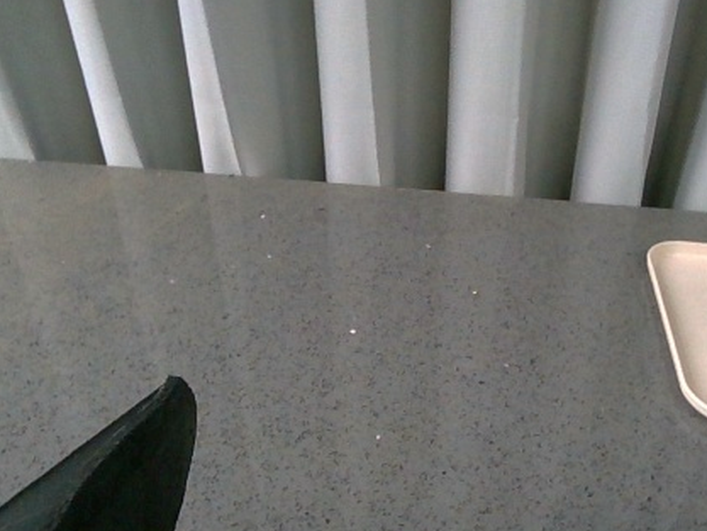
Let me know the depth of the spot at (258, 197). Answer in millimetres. Approximately 714 millimetres.
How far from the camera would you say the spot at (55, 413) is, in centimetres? Approximately 44.6 centimetres.
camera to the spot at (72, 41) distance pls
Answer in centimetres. Approximately 73.3 centimetres.
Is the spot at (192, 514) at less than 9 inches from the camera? No.
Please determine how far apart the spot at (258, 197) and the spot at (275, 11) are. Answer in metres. Approximately 0.186 metres.
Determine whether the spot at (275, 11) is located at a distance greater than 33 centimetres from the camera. Yes.
